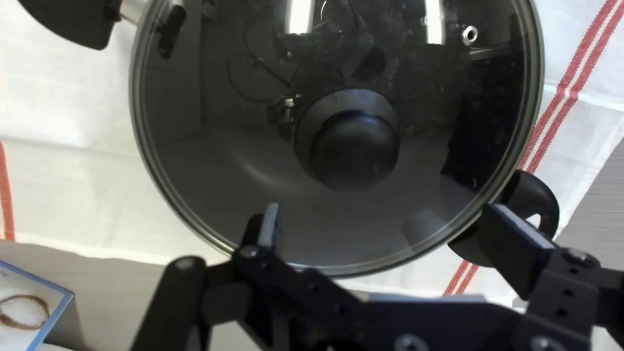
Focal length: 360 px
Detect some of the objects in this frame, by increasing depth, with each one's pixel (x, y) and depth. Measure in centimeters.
1. white red-striped towel: [73, 177]; 34.9 cm
2. blue and white box: [30, 305]; 37.9 cm

